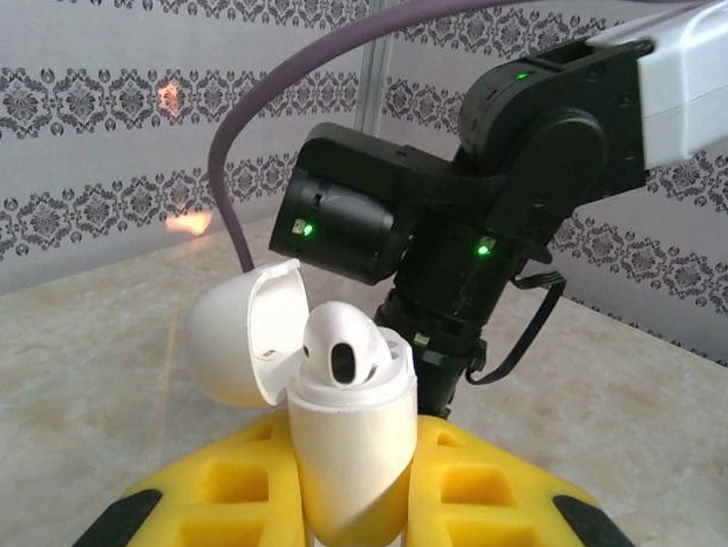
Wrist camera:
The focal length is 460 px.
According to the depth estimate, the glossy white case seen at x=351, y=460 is seven centimetres from the camera.
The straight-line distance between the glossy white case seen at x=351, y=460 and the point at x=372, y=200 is sixteen centimetres.
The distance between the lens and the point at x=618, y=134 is nineteen centimetres.
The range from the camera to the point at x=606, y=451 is forty-five centimetres.
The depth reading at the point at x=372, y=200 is twenty-two centimetres.
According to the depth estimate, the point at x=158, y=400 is forty-two centimetres from the camera.
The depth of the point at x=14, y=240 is fifty-one centimetres.
